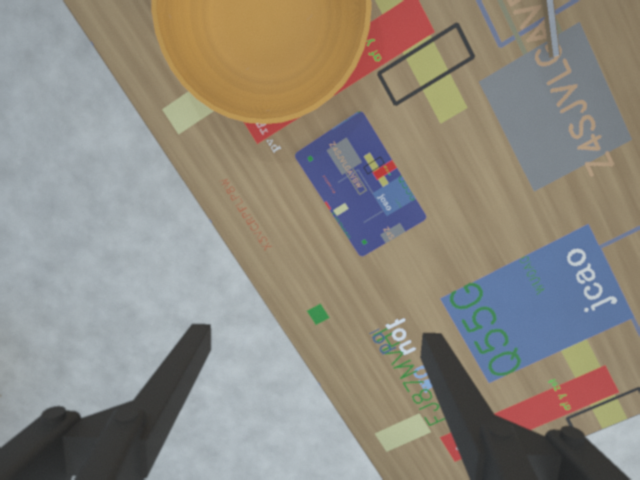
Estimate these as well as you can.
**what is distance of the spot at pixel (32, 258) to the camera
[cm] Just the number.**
114.8

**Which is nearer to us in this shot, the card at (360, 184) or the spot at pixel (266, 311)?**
card at (360, 184)

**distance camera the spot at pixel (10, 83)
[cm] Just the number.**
103.7

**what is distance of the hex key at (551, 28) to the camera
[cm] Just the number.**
28.7

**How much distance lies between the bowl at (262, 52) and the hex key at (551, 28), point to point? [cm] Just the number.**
17.5

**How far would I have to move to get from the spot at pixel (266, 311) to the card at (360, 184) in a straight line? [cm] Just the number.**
85.2

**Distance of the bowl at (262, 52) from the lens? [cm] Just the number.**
30.5

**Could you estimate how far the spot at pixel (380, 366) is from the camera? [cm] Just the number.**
36.3

